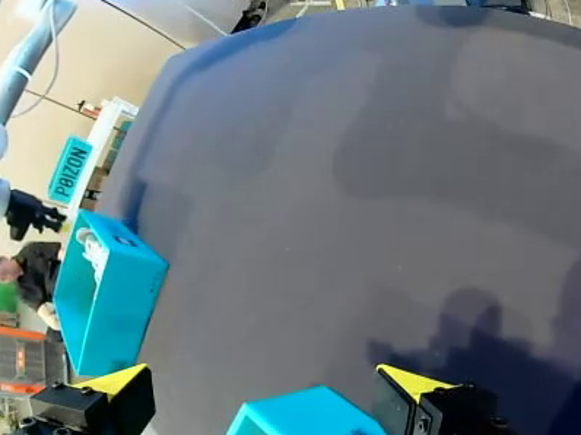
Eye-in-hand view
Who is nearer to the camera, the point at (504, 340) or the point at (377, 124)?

point at (504, 340)

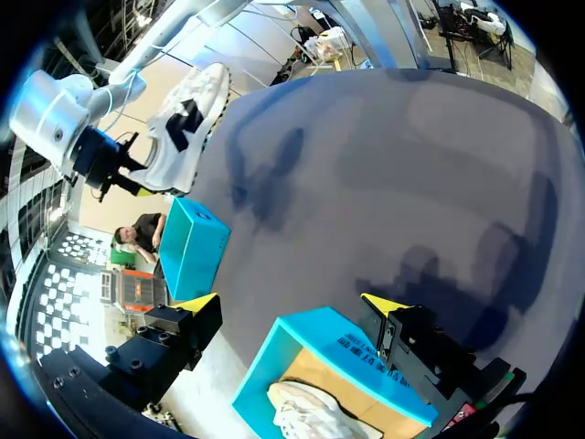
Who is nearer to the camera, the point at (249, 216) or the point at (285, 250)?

point at (285, 250)

